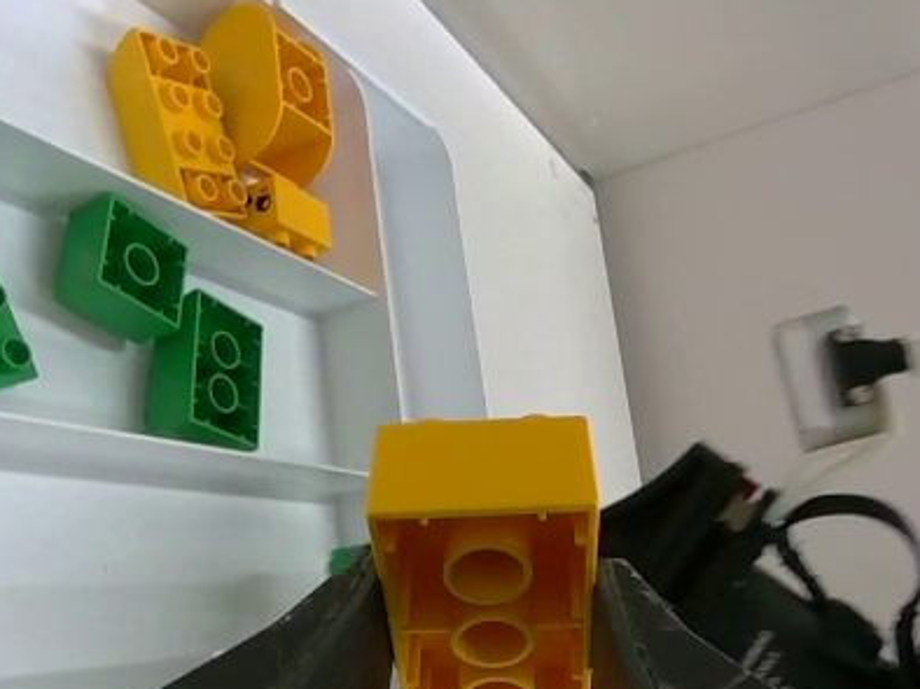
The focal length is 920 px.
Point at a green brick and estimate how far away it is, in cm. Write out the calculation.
Pixel: (206, 363)
Edges: (153, 360), (260, 375)
Span in the image = √((260 - 153)² + (375 - 360)²) = 108 px
Real span ≈ 3.6 cm
Distance from the camera = focal length × real span / span in the image = 920 × 3.6 / 108 = 30.7 cm
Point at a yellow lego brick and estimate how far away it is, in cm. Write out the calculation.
Pixel: (166, 101)
Edges: (149, 34), (196, 205)
Span in the image = √((196 - 149)² + (205 - 34)²) = 177 px
Real span ≈ 5.9 cm
Distance from the camera = focal length × real span / span in the image = 920 × 5.9 / 177 = 30.7 cm
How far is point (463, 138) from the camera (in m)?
0.60
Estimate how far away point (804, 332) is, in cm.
27.2
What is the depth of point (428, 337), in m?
0.46
